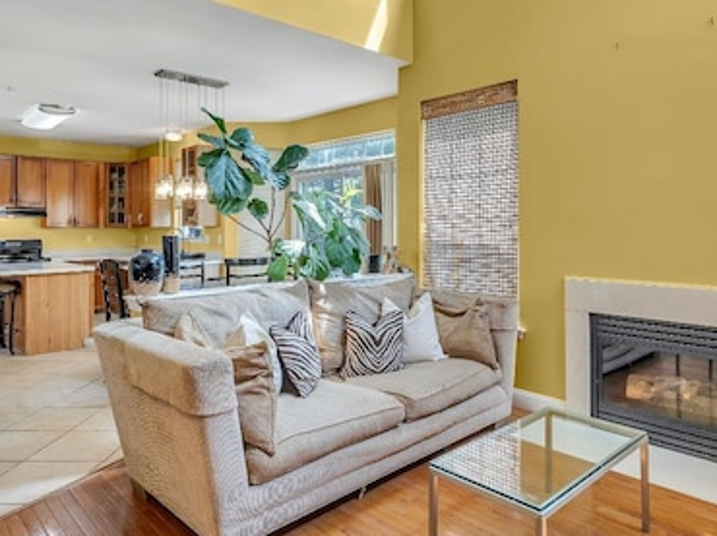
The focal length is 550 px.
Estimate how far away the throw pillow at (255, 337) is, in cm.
257.6
